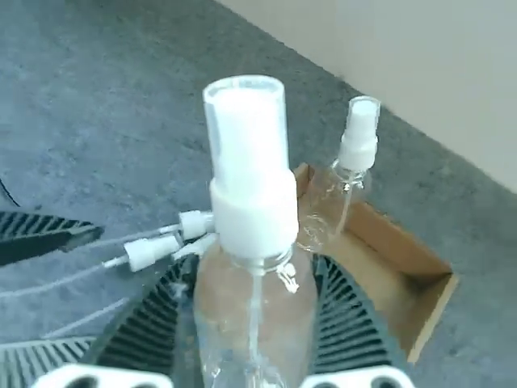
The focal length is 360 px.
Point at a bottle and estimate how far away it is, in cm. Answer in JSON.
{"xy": [338, 186], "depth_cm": 25.0}
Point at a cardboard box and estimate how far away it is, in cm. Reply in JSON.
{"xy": [409, 284], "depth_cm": 31.0}
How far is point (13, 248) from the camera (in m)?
0.139
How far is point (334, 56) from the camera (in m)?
0.439
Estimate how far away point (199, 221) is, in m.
0.296
